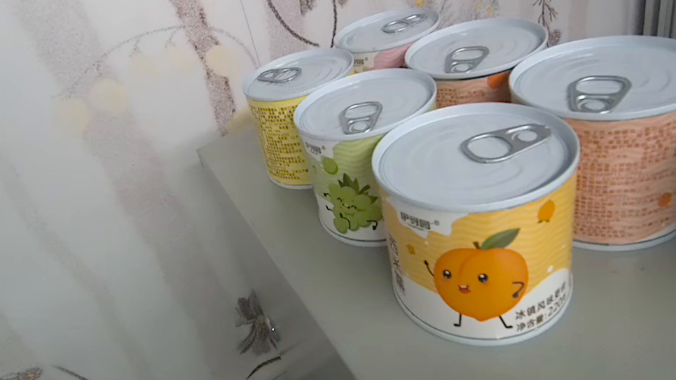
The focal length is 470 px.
| est. length of one of the cans (inches) | 3.8 |
